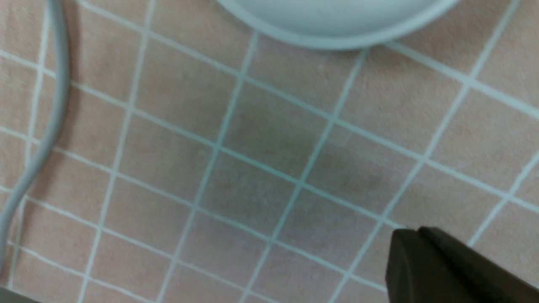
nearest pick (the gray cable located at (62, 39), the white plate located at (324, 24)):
The white plate
